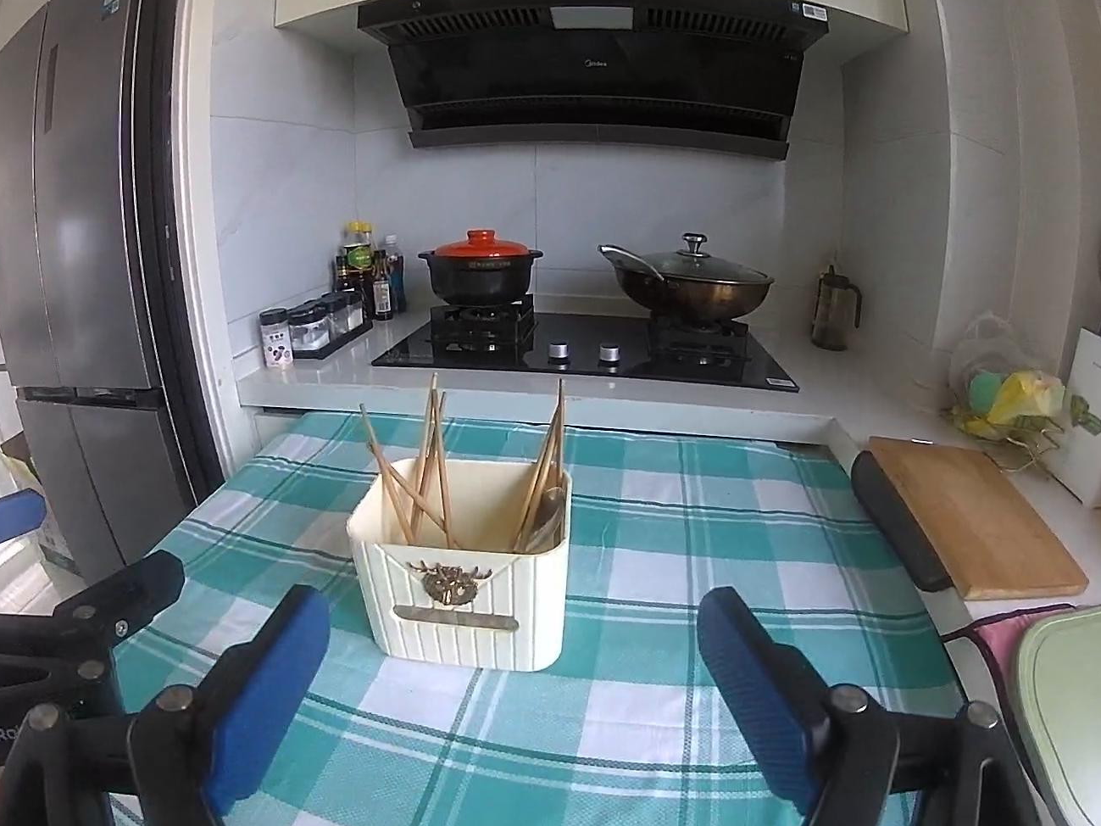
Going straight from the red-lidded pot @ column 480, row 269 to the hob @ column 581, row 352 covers 245 millimetres.
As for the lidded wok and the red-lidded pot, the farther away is the red-lidded pot.
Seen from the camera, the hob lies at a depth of 945 millimetres.
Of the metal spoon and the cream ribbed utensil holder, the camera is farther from the metal spoon.
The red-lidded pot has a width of 205 millimetres.
